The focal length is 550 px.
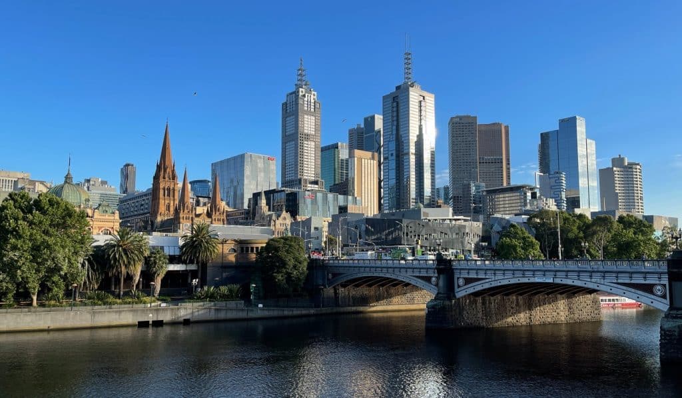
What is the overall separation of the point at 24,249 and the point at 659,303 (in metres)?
83.0

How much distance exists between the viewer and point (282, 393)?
49.9 meters

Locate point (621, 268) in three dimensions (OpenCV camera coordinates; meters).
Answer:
(32.41, 8.00, 63.12)

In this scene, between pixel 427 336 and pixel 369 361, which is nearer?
pixel 369 361

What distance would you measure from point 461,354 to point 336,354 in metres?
15.3

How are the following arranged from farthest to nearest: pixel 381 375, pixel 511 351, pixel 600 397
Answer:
pixel 511 351 → pixel 381 375 → pixel 600 397

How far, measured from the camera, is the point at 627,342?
239 feet

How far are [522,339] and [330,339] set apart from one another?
87.6 feet

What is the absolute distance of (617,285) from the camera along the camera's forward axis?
64000 mm

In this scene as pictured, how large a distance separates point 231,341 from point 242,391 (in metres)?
25.4

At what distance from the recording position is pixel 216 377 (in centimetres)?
5525

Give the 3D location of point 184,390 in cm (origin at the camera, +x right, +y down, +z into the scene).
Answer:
(-1443, 1766, 5053)

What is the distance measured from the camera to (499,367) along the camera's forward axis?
195 ft

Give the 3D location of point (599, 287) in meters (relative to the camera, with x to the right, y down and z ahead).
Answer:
(30.85, 10.51, 65.38)

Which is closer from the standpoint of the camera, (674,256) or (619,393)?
(619,393)

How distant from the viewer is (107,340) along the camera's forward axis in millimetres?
73562

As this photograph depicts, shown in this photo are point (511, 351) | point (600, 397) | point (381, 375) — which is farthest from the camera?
point (511, 351)

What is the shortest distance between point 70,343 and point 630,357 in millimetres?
69062

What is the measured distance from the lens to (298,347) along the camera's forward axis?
71500 millimetres

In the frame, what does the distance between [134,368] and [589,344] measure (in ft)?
184

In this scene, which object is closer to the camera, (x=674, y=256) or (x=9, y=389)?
(x=9, y=389)

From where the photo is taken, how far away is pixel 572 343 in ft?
237

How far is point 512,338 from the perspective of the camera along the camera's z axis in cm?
7725
